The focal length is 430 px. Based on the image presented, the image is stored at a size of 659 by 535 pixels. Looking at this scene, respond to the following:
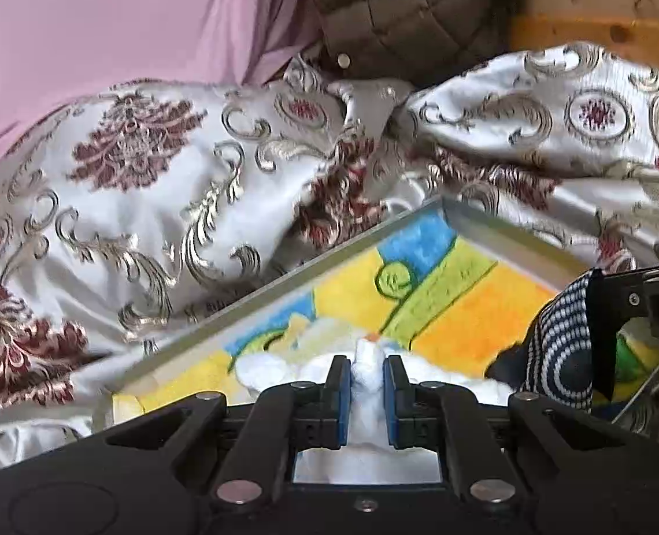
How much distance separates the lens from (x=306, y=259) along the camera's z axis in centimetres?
40.9

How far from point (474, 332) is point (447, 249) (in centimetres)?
9.8

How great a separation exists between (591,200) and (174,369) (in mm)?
377

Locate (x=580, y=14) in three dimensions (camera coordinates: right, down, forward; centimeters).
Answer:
(30.8, -32.0, 40.7)

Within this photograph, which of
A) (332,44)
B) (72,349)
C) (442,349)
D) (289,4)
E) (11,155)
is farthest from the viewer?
(289,4)

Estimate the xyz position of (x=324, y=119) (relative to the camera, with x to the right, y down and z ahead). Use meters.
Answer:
(-0.008, -0.172, 0.482)

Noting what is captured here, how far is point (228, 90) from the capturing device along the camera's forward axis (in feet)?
1.69

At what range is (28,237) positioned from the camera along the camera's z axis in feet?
1.24

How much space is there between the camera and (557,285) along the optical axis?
279mm

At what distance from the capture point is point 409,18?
1.717 ft

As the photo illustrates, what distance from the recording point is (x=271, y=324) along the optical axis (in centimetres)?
35.6

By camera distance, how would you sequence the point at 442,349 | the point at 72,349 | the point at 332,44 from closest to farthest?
1. the point at 442,349
2. the point at 72,349
3. the point at 332,44

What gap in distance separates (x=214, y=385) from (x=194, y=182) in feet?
0.65

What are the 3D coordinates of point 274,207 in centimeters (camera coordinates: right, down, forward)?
(-5.1, -5.6, 39.8)

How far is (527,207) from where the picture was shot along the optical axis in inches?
13.60

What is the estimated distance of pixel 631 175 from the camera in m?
0.31

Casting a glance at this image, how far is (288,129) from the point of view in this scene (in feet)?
1.50

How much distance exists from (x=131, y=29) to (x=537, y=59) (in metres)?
0.72

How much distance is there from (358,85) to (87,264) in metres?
0.37

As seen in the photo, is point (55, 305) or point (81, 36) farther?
point (81, 36)

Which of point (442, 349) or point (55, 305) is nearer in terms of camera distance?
point (442, 349)

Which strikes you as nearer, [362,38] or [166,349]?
[166,349]

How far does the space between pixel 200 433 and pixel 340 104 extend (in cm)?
49.6
